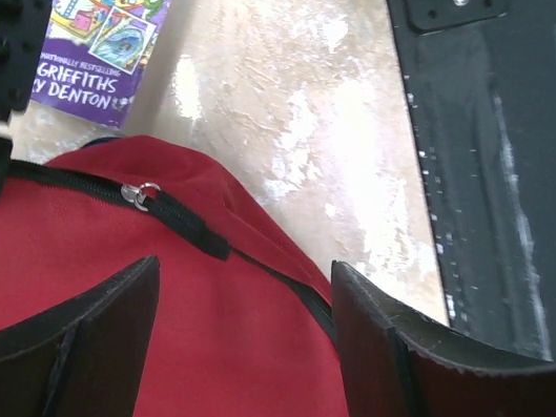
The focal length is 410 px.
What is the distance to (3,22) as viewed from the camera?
0.127 metres

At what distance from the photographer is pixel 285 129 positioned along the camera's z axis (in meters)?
0.310

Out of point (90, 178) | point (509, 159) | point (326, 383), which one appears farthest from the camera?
point (509, 159)

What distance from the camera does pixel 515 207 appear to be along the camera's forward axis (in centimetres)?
30.3

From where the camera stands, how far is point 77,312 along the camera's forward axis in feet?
0.295

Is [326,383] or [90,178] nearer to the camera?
[90,178]

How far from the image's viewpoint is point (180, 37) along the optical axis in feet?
1.009

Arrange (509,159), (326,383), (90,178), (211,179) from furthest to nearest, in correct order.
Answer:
(509,159)
(326,383)
(211,179)
(90,178)

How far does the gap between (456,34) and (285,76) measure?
0.130 m

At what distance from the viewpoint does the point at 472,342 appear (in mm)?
81

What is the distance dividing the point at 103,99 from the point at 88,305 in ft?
0.746

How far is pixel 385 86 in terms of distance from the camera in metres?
0.308

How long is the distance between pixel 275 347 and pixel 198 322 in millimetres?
50

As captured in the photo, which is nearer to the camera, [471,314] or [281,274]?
[281,274]

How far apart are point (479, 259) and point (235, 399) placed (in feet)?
0.657

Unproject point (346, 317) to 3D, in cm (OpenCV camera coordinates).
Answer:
(2.0, 3.2, 12.0)

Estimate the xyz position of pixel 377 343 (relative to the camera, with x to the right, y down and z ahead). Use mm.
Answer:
(21, 29, 89)

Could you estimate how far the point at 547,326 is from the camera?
30.5 centimetres

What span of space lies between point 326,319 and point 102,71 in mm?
228

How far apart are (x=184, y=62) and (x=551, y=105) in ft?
0.898

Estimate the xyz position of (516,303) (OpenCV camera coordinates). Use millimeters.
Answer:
(176, 70, 306)

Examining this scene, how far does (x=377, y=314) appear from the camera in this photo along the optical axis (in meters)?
0.094
